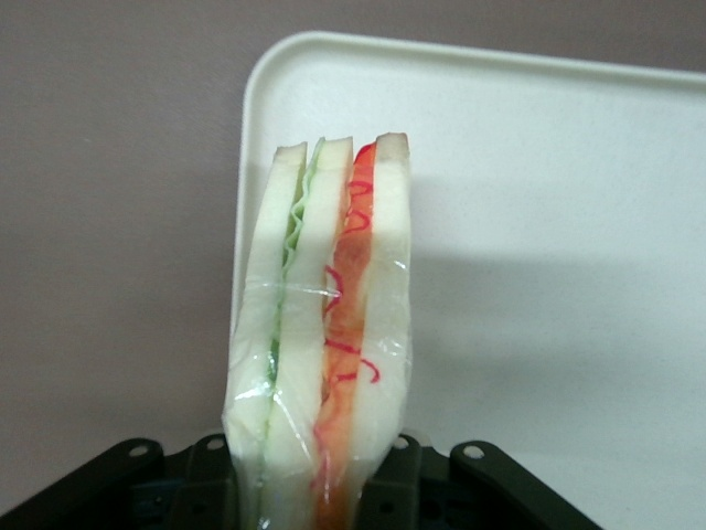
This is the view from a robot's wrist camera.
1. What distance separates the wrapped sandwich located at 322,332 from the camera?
12.4 centimetres
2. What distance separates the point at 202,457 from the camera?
11.0 centimetres
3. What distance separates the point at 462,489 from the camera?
10.5 centimetres
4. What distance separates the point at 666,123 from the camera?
20.6 centimetres
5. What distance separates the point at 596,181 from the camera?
21.1 centimetres
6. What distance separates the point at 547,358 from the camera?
22.7 centimetres
